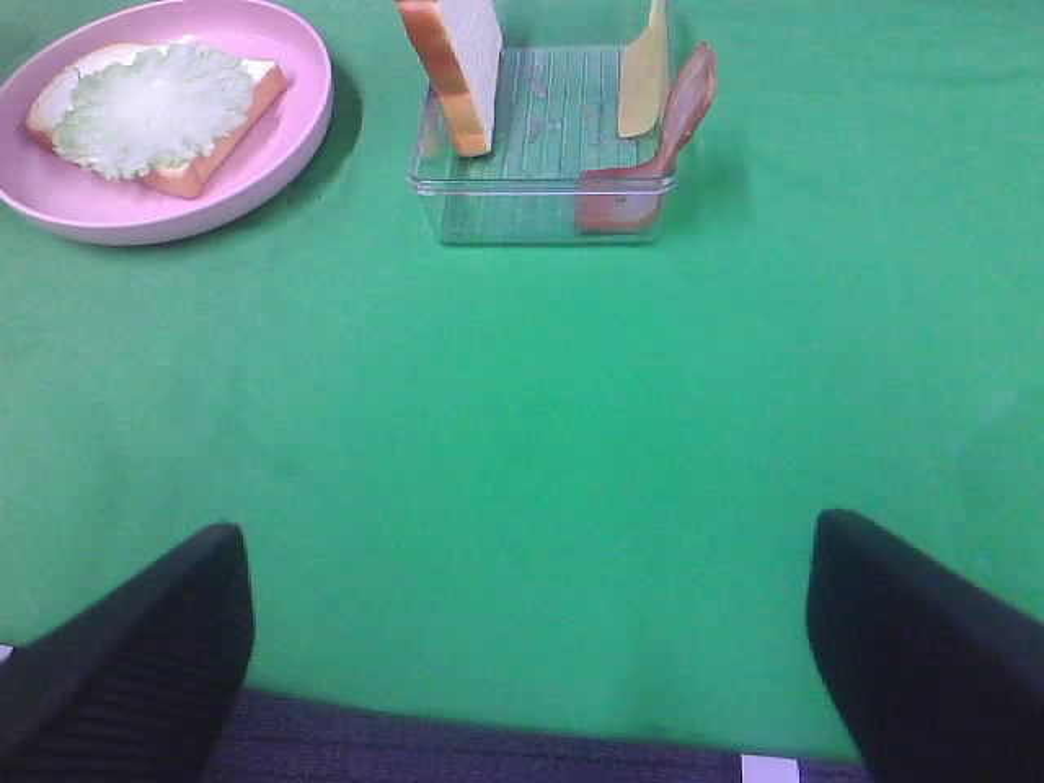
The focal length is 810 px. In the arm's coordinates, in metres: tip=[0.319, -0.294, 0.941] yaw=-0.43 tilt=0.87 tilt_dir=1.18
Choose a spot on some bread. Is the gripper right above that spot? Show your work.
Bread: pixel (454, 33)
Spot straight below the gripper: (532, 719)
Gap right in the image ≈ -0.036 m
Gap up in the image ≈ 0.319 m
Image right, in the arm's axes = (cos(yaw), sin(yaw)) = (cos(-0.43), sin(-0.43)) = (0.909, -0.417)
Image up, in the arm's axes = (-sin(yaw), cos(yaw)) = (0.417, 0.909)
Move = gap right * image right + gap up * image up = -0.036 * (0.909, -0.417) + 0.319 * (0.417, 0.909) = (0.100, 0.305) m
Target = tip + move = (0.319, -0.294) + (0.100, 0.305) = (0.419, 0.011) m
Length of the move = sqrt(0.100^2 + 0.305^2) = 0.321 m
Lined up (within 0.02 m)? 0.321 >= 0.02, so no
